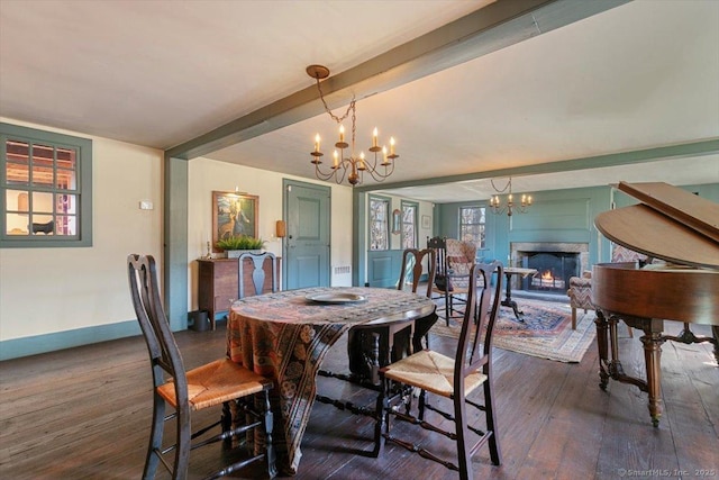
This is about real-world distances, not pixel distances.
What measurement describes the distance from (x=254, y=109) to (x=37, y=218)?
2568mm

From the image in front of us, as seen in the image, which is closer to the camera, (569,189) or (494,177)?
(494,177)

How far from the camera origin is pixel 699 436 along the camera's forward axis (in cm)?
193

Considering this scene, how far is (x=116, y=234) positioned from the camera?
379 cm

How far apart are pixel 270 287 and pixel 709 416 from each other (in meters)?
4.38

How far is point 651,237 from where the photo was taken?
1.96 meters

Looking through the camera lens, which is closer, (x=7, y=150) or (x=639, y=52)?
(x=639, y=52)

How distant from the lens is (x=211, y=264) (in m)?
4.14

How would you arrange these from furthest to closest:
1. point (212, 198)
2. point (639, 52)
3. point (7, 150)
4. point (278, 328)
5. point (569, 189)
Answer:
point (569, 189) → point (212, 198) → point (7, 150) → point (639, 52) → point (278, 328)

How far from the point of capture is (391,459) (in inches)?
68.4

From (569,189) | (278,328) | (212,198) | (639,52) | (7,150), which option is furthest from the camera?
(569,189)

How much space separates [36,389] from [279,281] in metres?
2.84

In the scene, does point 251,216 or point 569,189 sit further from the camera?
point 569,189

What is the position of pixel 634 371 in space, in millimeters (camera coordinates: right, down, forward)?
(2413, 1155, 2893)

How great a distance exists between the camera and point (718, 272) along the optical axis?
179 centimetres

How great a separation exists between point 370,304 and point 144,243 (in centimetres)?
330

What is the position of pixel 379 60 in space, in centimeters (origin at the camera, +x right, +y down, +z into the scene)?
(12, -109, 200)

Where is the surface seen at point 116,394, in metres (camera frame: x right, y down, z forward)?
(-1.81, 1.14, 2.45)

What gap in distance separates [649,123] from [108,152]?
560 centimetres

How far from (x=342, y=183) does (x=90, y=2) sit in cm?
492

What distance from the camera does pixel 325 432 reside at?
1.98 m

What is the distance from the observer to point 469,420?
2.13 metres

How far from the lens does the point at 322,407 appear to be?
2291 millimetres
